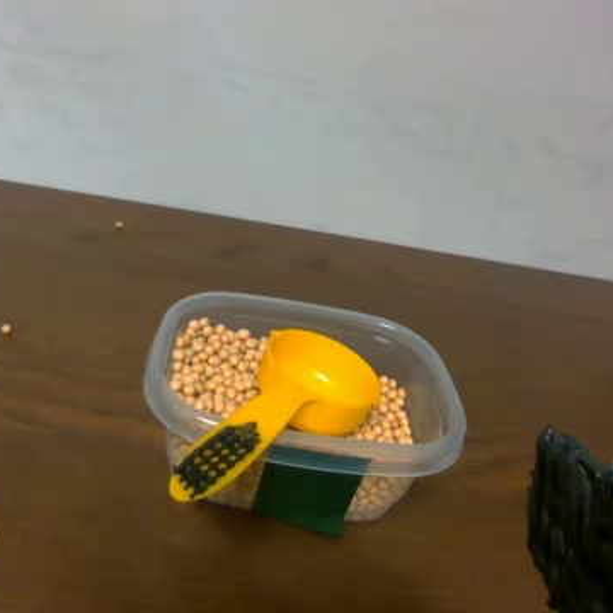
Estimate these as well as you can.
What's the remaining forward stroke to the yellow scoop at (319, 397)? About 5.9 in
How far apart are the jaw tips and the container at (390, 462)? About 6.4 in
Left/right offset of the yellow scoop at (319, 397) with respect to the end effector? 1.4 in right
